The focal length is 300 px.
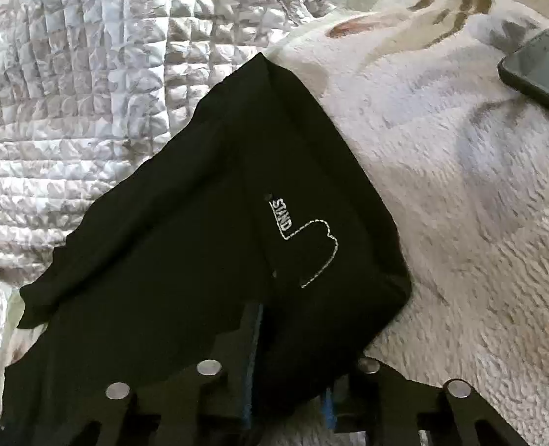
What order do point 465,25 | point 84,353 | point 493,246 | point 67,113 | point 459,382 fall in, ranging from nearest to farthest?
point 459,382 → point 493,246 → point 465,25 → point 84,353 → point 67,113

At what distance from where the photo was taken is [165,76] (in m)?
0.357

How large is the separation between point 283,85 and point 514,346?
0.764 feet

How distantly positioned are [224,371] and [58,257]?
37.1 centimetres

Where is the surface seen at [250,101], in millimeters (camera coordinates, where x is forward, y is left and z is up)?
(235, 21, 101)

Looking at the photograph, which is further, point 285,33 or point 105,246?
point 285,33

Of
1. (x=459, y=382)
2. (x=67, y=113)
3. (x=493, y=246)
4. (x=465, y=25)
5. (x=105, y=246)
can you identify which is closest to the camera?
(x=459, y=382)

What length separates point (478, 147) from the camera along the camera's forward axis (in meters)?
0.108

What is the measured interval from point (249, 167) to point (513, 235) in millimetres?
161

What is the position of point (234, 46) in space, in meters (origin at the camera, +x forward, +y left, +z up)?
(0.370, 0.058, 0.249)

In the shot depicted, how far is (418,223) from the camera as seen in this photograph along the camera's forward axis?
0.120 metres

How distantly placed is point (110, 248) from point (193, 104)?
24.4cm

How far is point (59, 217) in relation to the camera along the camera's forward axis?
0.433 m

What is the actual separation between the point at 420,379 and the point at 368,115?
0.146 m

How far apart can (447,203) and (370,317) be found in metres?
0.060

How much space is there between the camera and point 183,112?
40.0cm

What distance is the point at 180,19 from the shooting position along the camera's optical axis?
0.313 metres

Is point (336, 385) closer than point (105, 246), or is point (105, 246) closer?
point (336, 385)

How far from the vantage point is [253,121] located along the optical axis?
0.221 m

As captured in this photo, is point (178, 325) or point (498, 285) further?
point (178, 325)

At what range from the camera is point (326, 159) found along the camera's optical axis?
0.169 m

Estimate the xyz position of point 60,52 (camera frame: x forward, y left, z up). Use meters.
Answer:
(0.298, 0.307, 0.247)

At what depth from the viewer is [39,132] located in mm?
369
